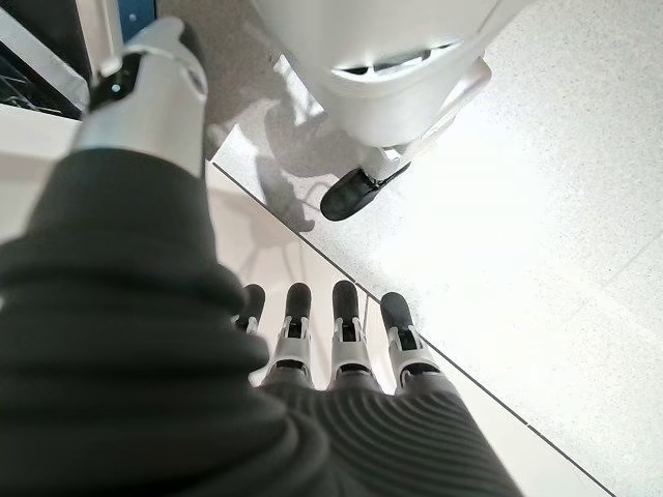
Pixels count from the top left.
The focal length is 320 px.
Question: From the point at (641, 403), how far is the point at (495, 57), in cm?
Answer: The actual distance between the point at (641, 403) and the point at (495, 57) is close to 64.1 centimeters.

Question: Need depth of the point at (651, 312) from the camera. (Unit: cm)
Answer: The estimated depth of the point at (651, 312) from the camera is 55.4 centimeters.

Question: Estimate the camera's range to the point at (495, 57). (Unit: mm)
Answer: The camera sees the point at (495, 57) at a depth of 545 millimeters.

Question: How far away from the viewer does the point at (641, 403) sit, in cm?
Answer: The range from the camera to the point at (641, 403) is 56.9 centimeters.

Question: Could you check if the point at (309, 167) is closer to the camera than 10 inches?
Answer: no

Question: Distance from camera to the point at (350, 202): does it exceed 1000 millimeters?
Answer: no

